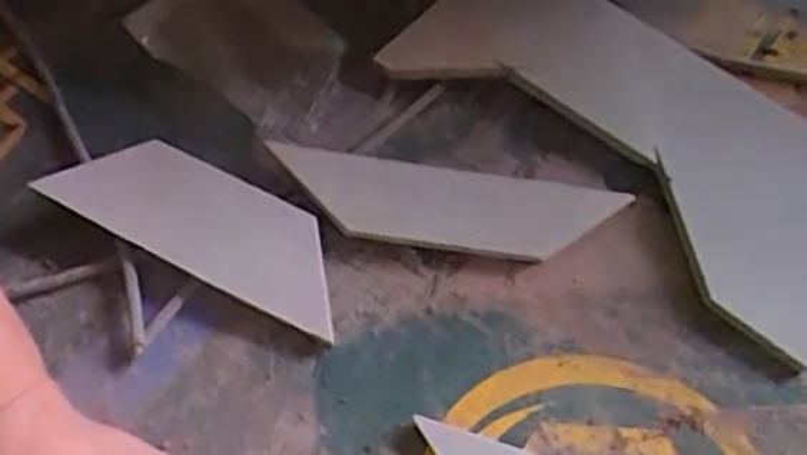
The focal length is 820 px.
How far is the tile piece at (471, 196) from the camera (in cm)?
42.9
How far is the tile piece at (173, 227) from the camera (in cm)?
42.2
